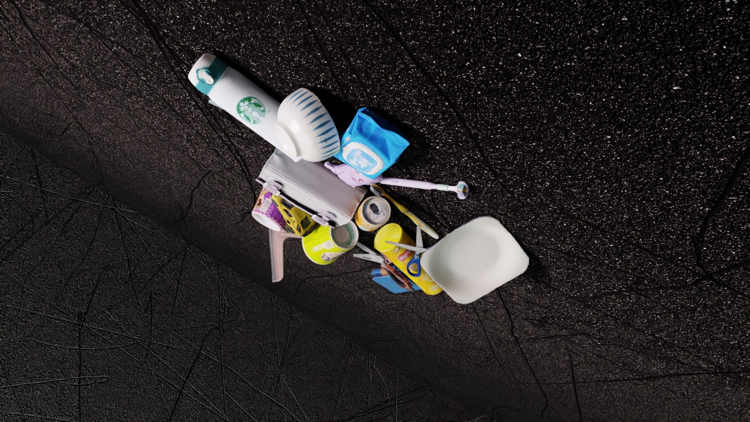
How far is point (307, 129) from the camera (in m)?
0.808
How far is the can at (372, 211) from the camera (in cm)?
105.5
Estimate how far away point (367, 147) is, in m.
0.820
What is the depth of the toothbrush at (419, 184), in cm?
92.0
